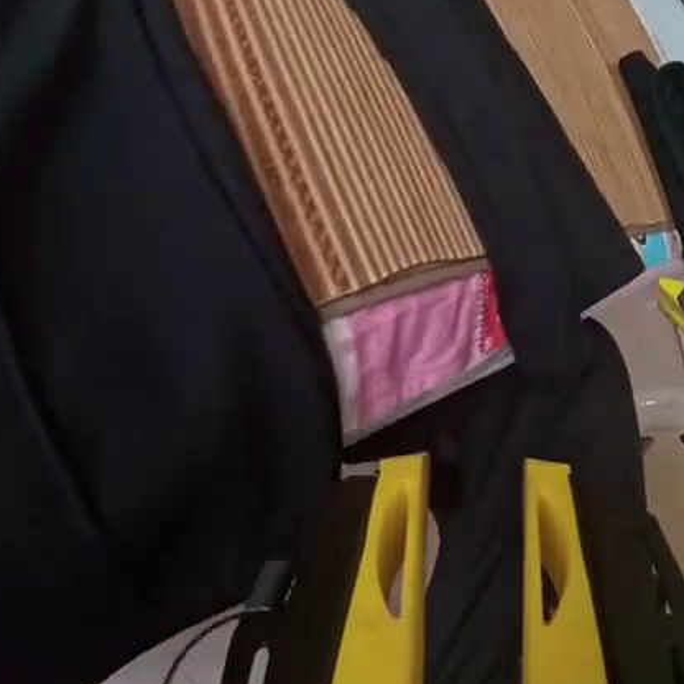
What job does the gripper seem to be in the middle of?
Handling dark fabric, perhaps folding it
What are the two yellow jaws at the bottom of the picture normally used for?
They are used for gripping and picking things up.
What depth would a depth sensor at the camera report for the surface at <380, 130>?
11.1 inches
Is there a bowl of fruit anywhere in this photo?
No, there is no bowl of fruit in view.
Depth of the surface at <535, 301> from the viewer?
12.0 inches
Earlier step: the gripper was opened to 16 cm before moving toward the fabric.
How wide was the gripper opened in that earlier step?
16 cm
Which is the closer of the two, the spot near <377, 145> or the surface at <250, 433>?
the surface at <250, 433>
